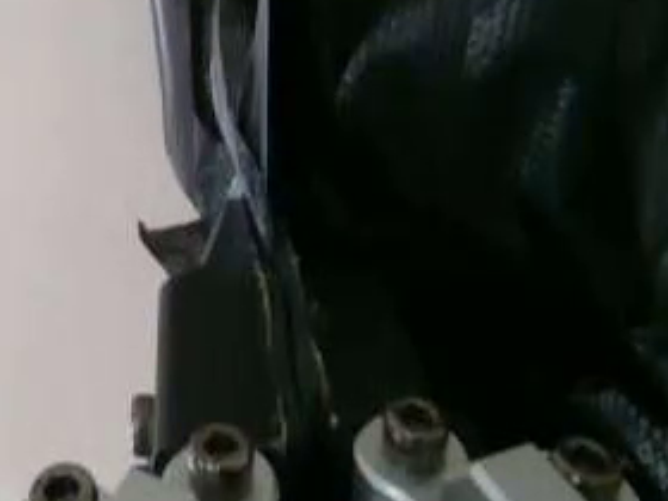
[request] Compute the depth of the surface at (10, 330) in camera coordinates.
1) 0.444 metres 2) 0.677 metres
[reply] 1)
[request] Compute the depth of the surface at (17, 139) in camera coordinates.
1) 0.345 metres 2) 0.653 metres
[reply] 1)
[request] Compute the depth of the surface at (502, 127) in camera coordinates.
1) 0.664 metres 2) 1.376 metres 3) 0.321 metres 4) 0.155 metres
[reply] 4)
